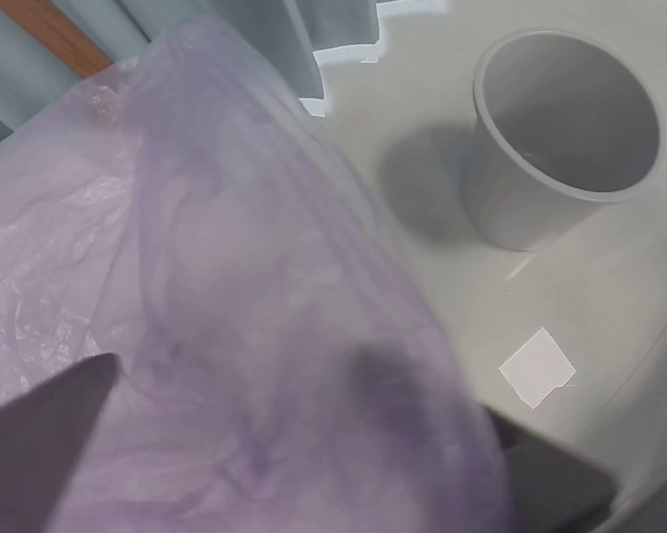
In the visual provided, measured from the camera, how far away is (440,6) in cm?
63.4

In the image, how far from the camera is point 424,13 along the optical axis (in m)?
0.639

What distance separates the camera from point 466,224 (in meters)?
0.546

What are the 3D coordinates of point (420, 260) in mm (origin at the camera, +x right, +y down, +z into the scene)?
(137, -6, 547)

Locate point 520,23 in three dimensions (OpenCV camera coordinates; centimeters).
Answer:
(44.7, -48.6, 59.7)

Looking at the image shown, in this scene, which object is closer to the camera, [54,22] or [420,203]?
[54,22]

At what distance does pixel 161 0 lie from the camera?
30.1cm

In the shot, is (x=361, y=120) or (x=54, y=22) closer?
(x=54, y=22)

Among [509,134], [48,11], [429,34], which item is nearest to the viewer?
[48,11]

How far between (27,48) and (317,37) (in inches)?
21.70

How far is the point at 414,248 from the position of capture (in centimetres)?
55.2

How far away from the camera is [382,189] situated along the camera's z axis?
57.9cm

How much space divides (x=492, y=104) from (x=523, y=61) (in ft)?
0.233

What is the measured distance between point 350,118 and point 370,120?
0.038 meters

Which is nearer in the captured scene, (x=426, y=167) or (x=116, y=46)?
(x=116, y=46)

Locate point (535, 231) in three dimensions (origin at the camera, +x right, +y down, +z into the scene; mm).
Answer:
(270, -35, 436)

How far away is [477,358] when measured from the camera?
0.504 meters

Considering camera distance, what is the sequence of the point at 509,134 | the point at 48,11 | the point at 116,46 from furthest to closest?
1. the point at 509,134
2. the point at 116,46
3. the point at 48,11

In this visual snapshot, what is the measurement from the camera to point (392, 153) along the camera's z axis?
0.589 m

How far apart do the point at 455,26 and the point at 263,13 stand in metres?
0.449

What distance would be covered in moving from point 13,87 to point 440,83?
73.1cm

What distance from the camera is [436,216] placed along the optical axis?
21.88 inches

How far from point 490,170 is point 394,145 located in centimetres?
24.5
